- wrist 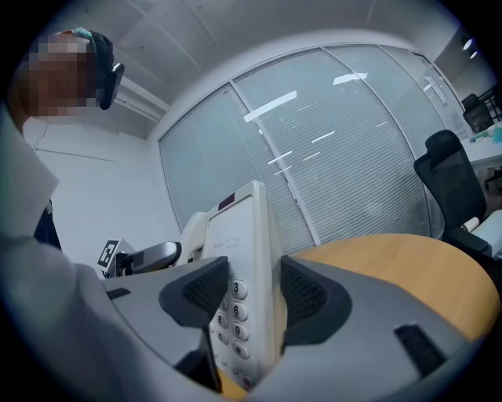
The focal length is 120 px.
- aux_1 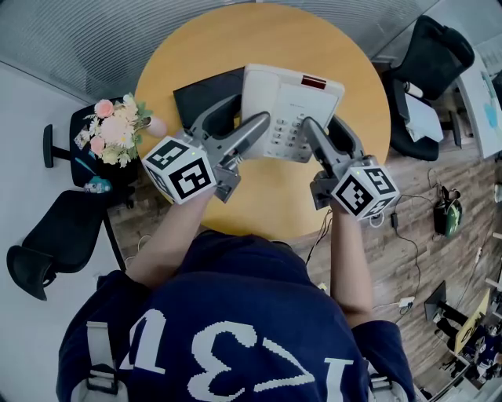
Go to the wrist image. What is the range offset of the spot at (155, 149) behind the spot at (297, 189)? 37.7 centimeters.
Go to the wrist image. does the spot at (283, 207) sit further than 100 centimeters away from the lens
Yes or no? No.
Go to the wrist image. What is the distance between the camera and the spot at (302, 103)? 71.7 centimeters.
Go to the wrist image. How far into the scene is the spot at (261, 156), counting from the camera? 81.8 centimeters.
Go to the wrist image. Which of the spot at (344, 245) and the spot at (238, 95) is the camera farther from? The spot at (238, 95).
